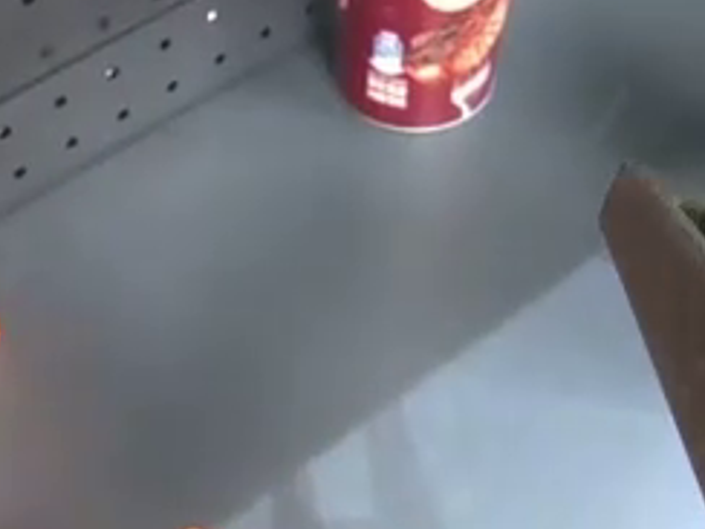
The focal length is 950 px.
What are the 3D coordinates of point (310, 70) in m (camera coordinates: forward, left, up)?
(0.408, 0.018, 0.083)

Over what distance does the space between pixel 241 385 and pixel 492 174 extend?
136 mm

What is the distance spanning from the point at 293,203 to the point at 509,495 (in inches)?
5.18

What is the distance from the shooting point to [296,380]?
12.59 inches

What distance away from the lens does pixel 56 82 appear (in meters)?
0.325

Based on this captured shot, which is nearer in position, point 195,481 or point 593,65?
point 195,481

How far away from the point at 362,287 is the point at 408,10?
101 mm

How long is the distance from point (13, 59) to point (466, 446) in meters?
0.195

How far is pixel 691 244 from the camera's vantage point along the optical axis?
115mm

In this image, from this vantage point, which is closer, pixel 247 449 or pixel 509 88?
pixel 247 449

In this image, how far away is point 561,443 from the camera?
0.317 meters

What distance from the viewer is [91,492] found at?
28.9cm

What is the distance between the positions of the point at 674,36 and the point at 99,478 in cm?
31.3

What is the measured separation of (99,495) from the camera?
0.947 feet

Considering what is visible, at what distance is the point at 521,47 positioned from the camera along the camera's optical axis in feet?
1.420

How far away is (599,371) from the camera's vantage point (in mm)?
335

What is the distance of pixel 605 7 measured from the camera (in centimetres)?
45.3

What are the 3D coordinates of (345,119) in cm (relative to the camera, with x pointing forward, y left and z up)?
(39.4, 0.4, 5.9)

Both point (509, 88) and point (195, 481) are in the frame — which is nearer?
point (195, 481)

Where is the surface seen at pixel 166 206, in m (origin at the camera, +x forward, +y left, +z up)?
(0.358, 0.071, 0.022)

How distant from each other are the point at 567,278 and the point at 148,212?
153mm
